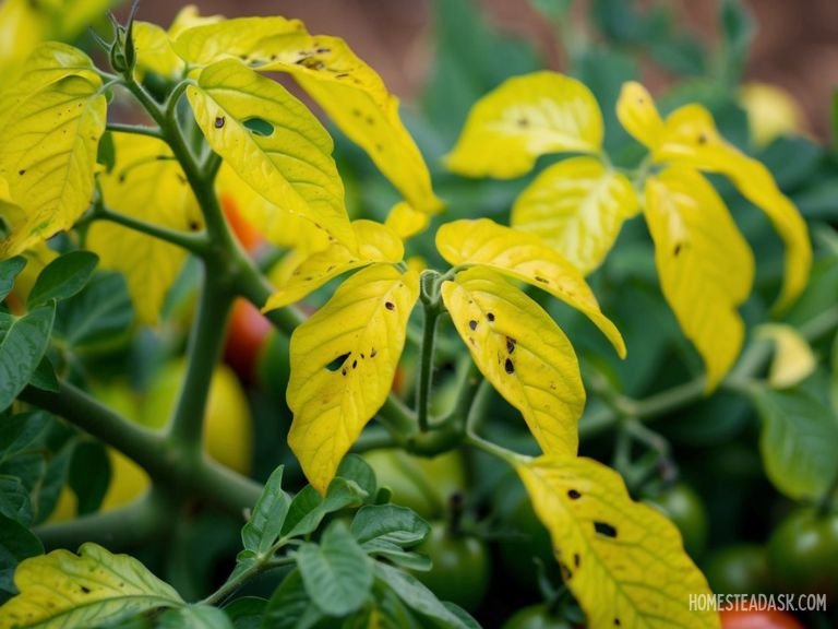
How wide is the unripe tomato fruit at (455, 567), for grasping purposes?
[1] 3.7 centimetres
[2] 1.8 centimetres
[1] 3.7 centimetres
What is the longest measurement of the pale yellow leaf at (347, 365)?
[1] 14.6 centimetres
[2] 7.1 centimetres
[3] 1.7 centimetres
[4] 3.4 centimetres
[2] 7.1 centimetres
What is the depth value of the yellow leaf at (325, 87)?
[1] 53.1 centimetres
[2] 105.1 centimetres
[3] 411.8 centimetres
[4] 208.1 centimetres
[1] 53.1 centimetres
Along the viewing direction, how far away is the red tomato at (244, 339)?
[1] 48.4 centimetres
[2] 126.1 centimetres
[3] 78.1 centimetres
[3] 78.1 centimetres
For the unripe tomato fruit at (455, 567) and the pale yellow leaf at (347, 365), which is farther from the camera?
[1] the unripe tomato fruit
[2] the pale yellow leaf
[1] the unripe tomato fruit
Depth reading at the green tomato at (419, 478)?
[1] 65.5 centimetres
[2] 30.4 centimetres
[1] 65.5 centimetres
